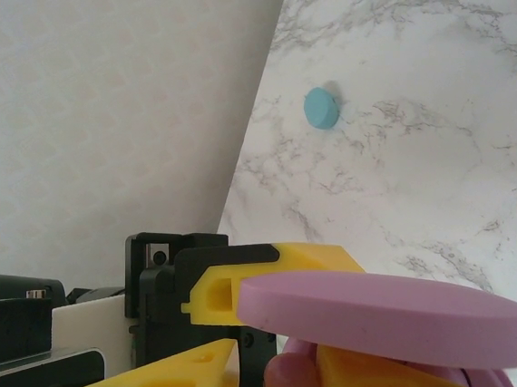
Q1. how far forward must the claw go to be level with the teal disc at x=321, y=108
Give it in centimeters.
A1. 42.4 centimeters

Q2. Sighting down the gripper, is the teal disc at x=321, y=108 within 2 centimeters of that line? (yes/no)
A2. no

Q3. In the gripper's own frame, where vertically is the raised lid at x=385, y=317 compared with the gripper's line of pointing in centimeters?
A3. up 3.5 centimeters

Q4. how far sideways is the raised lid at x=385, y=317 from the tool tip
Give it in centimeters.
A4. right 1.7 centimeters

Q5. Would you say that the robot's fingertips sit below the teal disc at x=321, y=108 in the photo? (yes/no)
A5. yes

